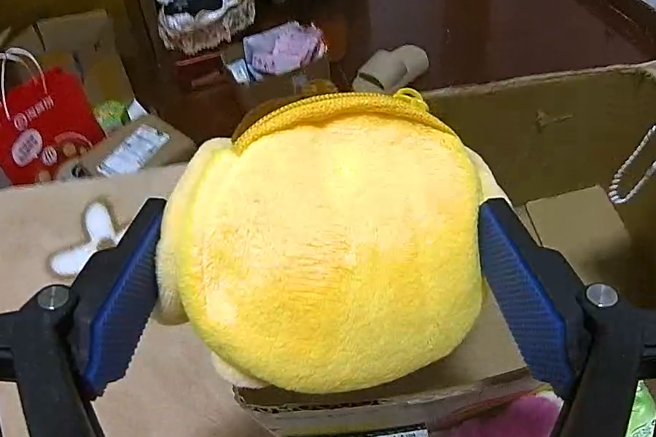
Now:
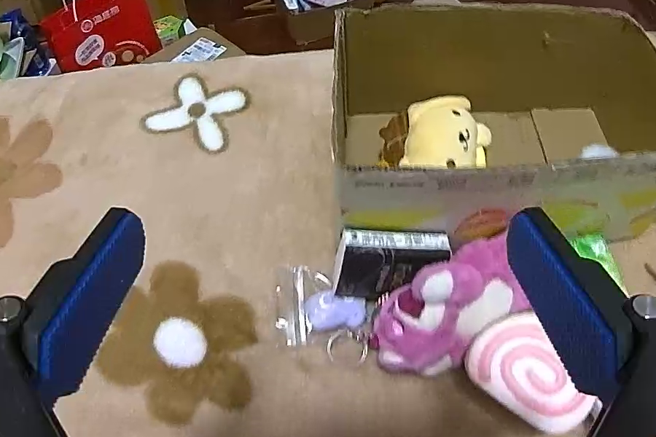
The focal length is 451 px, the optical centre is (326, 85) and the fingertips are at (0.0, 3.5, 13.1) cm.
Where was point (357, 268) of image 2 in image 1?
out of view
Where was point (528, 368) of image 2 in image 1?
out of view
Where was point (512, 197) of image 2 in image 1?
[505, 388]
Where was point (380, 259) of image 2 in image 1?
out of view
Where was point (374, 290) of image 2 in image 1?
out of view
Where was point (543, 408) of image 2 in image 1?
out of view
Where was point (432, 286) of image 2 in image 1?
out of view
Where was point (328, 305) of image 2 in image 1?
out of view
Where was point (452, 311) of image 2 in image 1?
out of view
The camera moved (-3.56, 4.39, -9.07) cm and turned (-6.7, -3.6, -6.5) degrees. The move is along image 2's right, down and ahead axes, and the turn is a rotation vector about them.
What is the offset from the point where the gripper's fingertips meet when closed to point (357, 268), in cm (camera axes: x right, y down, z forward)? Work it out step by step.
Same point in image 1: out of view, so can't triangulate
Depth ≈ 24.4 cm
Right of the camera ≈ 1.8 cm
Down from the camera ≈ 10.5 cm
Offset = (right, down, depth) - fingertips = (1.8, 10.5, 24.4) - (0.0, 3.5, 13.1) = (1.8, 7.0, 11.3) cm
Between the fingers? no
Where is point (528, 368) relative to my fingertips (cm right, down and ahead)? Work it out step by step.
Same point in image 1: out of view, so can't triangulate
Depth ≈ 18.1 cm
Right of the camera ≈ 10.4 cm
Down from the camera ≈ 14.6 cm
Offset = (right, down, depth) - fingertips = (10.4, 14.6, 18.1) - (0.0, 3.5, 13.1) = (10.4, 11.1, 5.0) cm
Between the fingers? no
